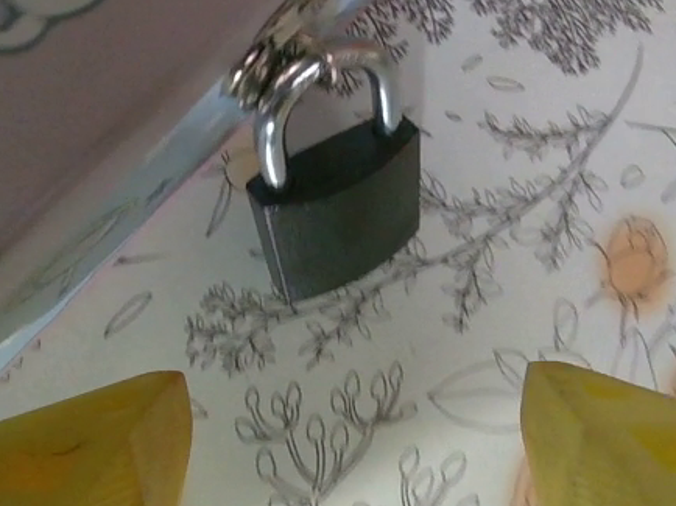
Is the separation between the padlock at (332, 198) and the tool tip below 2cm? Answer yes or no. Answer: No.
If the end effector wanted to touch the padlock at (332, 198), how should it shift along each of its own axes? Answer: 0.4cm to the left, 2.2cm up, 2.4cm forward.
